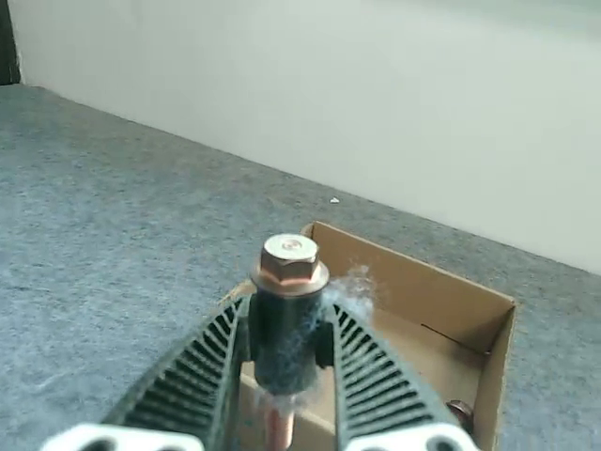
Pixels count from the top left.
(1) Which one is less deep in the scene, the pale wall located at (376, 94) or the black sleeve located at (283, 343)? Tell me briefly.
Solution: Going with the black sleeve.
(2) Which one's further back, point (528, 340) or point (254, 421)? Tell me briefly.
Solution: Point (528, 340), I'd say.
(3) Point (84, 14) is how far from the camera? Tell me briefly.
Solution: 54.3 centimetres from the camera.
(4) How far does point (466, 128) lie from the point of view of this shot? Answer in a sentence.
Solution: It's about 40.3 centimetres away.
